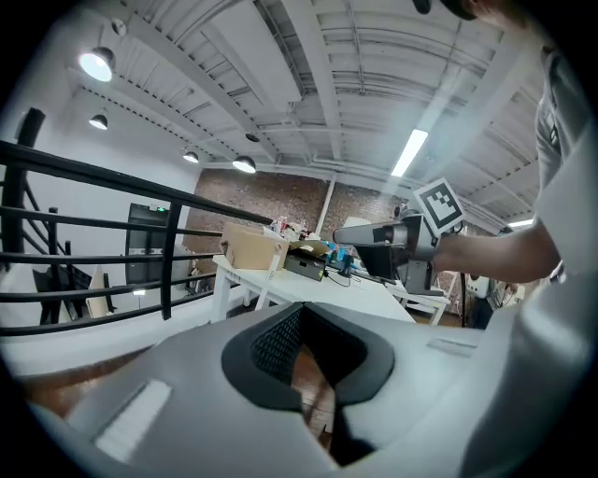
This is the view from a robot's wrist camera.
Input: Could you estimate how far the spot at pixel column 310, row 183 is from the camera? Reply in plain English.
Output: The camera sees the spot at pixel column 310, row 183 at a depth of 3.66 m.
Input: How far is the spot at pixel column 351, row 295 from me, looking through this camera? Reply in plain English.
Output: The spot at pixel column 351, row 295 has a depth from the camera of 0.54 m.
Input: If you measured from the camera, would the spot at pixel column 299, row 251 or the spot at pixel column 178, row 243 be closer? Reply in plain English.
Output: Of the spot at pixel column 299, row 251 and the spot at pixel column 178, row 243, the shallower in depth is the spot at pixel column 299, row 251.
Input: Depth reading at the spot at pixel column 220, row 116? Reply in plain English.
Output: The scene depth at the spot at pixel column 220, row 116 is 2.51 m.
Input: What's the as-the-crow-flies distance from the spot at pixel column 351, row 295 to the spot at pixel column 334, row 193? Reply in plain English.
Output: The distance from the spot at pixel column 351, row 295 to the spot at pixel column 334, row 193 is 3.21 m.
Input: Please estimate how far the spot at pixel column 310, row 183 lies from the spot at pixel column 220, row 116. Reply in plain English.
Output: The distance from the spot at pixel column 310, row 183 to the spot at pixel column 220, row 116 is 2.88 m.
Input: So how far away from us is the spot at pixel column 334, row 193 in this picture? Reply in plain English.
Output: The spot at pixel column 334, row 193 lies at roughly 3.40 m from the camera.
